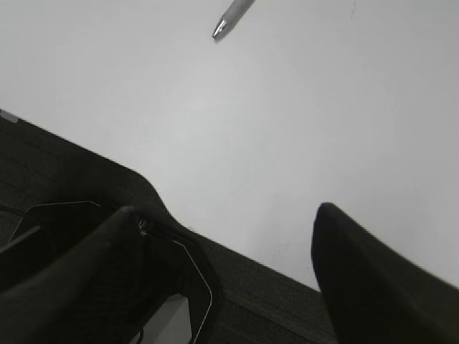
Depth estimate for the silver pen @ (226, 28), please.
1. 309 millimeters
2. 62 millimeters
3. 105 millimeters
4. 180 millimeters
1
